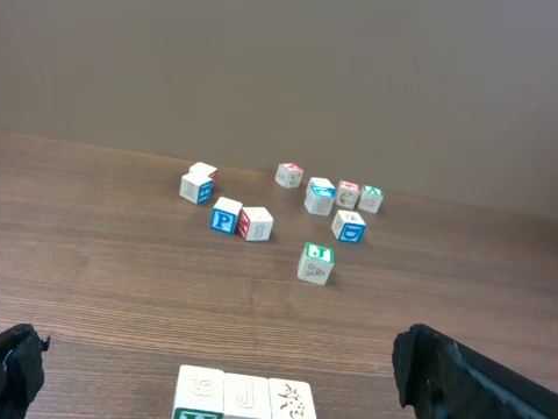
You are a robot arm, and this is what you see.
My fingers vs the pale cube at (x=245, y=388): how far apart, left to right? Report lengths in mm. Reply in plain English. Centering the tool tip on the pale cube at (x=245, y=388) calls for a sideways translation of 13mm right.
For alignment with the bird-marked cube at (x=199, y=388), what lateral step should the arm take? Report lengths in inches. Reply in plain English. To be in line with the bird-marked cube at (x=199, y=388), the fingertips should slide 0.6in left.
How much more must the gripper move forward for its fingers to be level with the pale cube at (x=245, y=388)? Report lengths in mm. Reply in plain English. Along the gripper's pointing direction, the pale cube at (x=245, y=388) lies ahead of the fingertips by 99mm.
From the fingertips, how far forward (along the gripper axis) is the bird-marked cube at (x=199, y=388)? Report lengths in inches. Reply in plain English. Looking down the gripper's axis, the fingertips are behind the bird-marked cube at (x=199, y=388) by 3.7in.
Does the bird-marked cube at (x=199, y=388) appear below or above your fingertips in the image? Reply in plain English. The bird-marked cube at (x=199, y=388) appears below the fingertips in the image.
